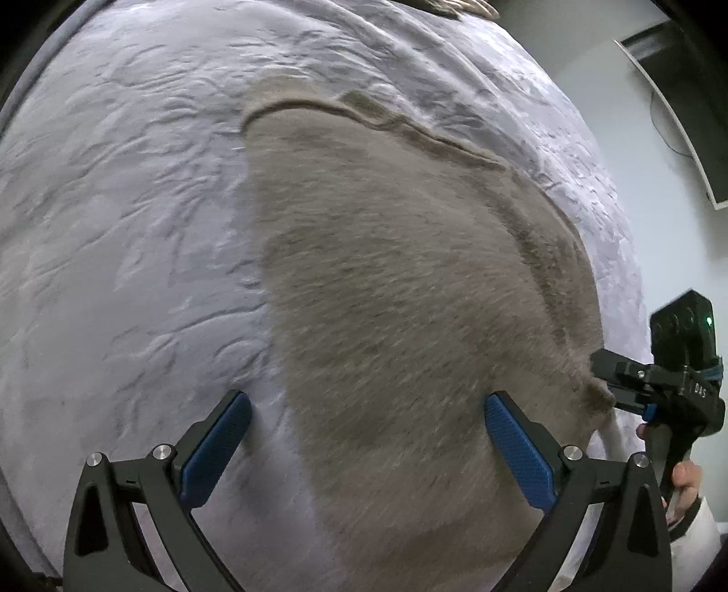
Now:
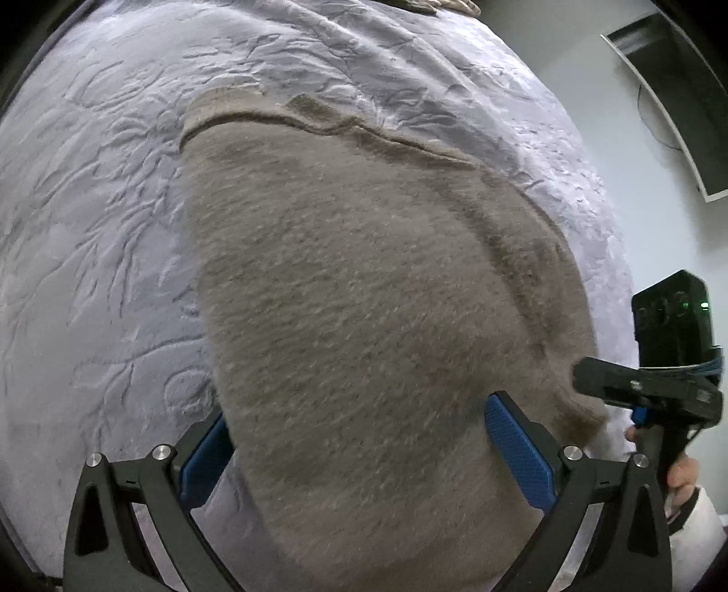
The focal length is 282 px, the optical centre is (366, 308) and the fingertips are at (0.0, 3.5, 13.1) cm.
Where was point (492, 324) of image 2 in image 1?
[524, 307]
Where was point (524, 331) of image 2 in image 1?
[548, 318]
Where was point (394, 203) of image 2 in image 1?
[442, 195]
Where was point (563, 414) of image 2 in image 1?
[579, 397]
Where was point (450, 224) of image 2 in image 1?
[487, 217]
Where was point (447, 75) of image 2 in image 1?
[476, 81]
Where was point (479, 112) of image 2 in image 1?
[504, 116]
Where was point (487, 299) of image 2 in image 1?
[519, 286]
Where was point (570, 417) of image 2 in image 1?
[585, 400]
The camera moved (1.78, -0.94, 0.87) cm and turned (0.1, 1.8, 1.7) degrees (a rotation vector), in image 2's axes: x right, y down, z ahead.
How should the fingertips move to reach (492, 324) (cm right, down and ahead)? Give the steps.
In image 1: (524, 307)
Lens distortion: too large to triangulate
Estimated depth ≈ 12.2 cm
Right of the camera ≈ 5.9 cm
Down from the camera ≈ 0.7 cm
From the fingertips = (right, down, depth) - fingertips = (5.9, 0.7, 12.2) - (0.0, 3.5, 13.1) = (5.9, -2.8, -0.9) cm
Between the fingers? no
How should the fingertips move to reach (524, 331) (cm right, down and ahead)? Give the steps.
In image 1: (548, 318)
Lens distortion: too large to triangulate
Estimated depth ≈ 13.6 cm
Right of the camera ≈ 8.7 cm
Down from the camera ≈ 1.2 cm
From the fingertips = (right, down, depth) - fingertips = (8.7, 1.2, 13.6) - (0.0, 3.5, 13.1) = (8.7, -2.3, 0.5) cm
Between the fingers? no
